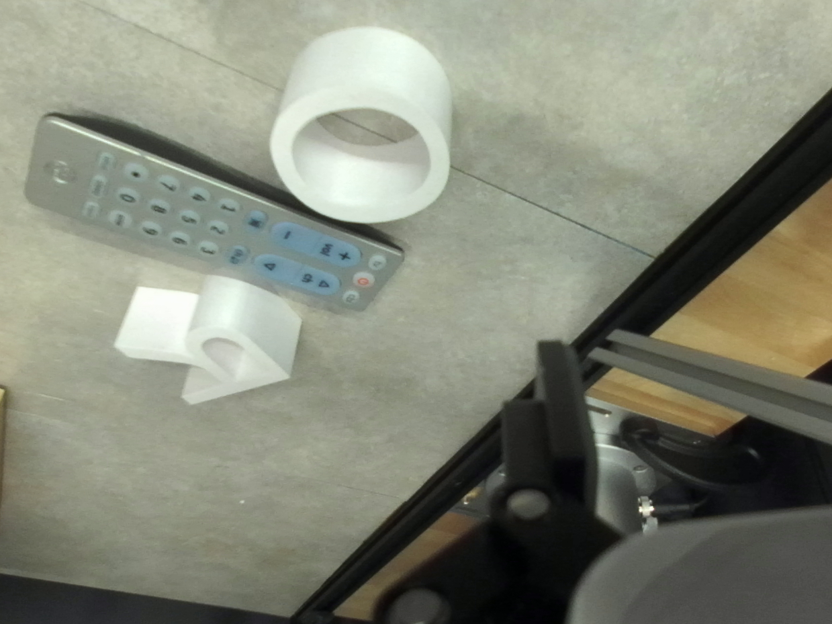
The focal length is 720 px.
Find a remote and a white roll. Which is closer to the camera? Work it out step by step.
Remote: at (115, 176), depth ≈ 28.9 cm
White roll: at (366, 68), depth ≈ 25.4 cm
Depths: 25.4 < 28.9
Closer to the camera: white roll
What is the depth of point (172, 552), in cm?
64.4
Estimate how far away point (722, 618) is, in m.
0.074
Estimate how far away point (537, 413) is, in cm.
13.7
